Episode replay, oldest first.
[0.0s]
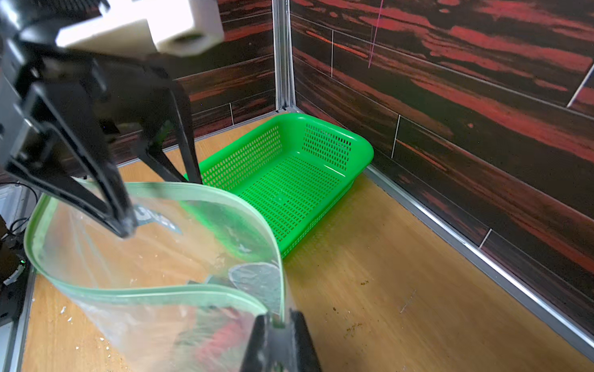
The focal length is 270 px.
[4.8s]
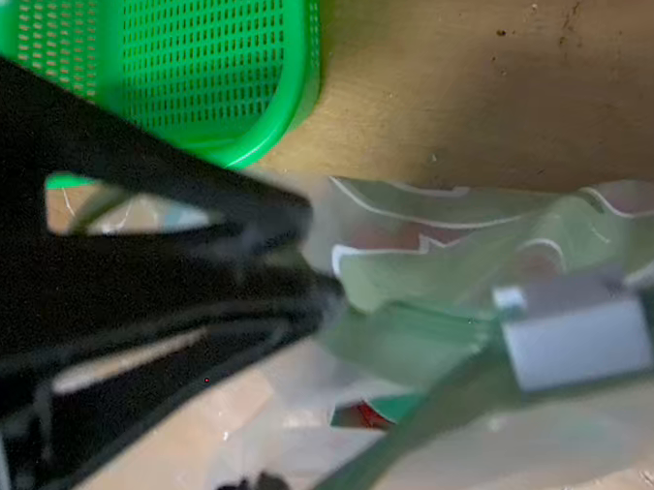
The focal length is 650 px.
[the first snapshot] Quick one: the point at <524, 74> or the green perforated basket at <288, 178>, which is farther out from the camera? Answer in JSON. {"estimate": "green perforated basket at <288, 178>"}
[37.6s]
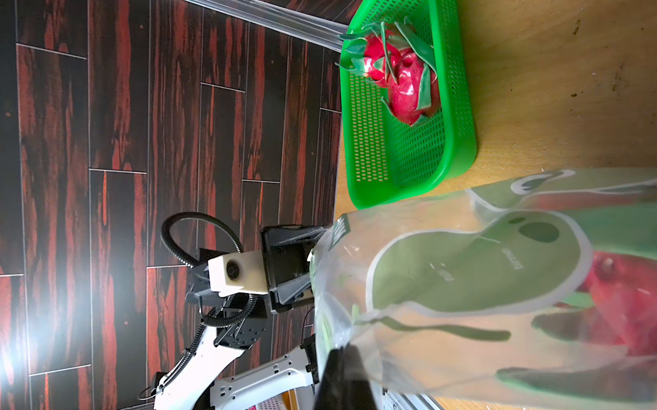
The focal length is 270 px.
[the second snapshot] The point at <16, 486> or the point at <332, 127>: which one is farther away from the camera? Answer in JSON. {"estimate": "point at <332, 127>"}
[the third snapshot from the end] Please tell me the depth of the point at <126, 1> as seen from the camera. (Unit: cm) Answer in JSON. {"estimate_cm": 12.6}
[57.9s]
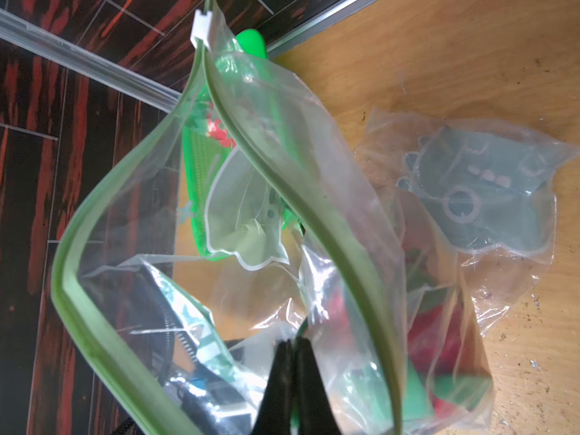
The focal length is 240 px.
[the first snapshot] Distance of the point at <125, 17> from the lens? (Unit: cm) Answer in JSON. {"estimate_cm": 12.6}
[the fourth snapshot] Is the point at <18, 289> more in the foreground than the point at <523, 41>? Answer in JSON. {"estimate": false}
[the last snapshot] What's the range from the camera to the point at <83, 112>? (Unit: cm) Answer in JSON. {"estimate_cm": 61.8}
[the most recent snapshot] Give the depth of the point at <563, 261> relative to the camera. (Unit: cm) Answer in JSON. {"estimate_cm": 26.0}
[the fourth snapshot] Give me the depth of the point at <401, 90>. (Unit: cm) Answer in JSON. {"estimate_cm": 37.0}
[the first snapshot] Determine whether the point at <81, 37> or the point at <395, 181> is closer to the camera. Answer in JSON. {"estimate": "point at <81, 37>"}
